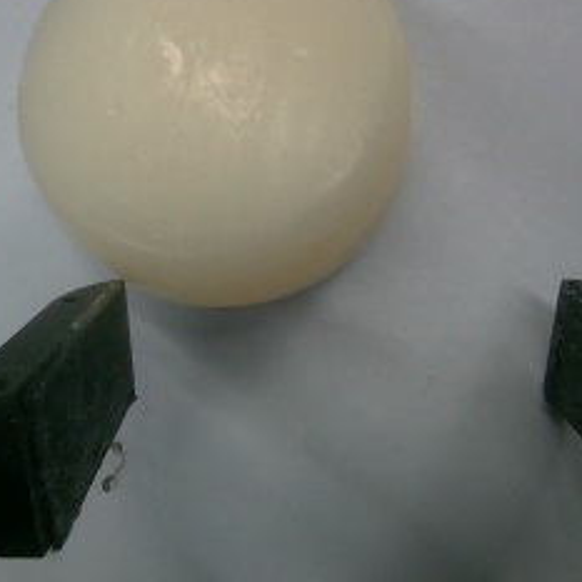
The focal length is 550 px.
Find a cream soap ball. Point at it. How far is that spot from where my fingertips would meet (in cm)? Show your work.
Where the fingertips would meet: pixel (339, 313), depth ≈ 11.2 cm
Cream soap ball: pixel (213, 101), depth ≈ 7.9 cm
Ahead = object depth - fingertip depth = 7.9 - 11.2 = -3.3 cm
Right of the fingertips ≈ -2.1 cm
Down from the fingertips ≈ -3.3 cm
Distance = √(ahead² + right² + down²) = √((-3.3)² + (-2.1)² + (-3.3)²) = 5.1 cm
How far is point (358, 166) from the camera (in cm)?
7.9
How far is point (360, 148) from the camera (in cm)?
7.9
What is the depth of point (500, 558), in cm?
9.5
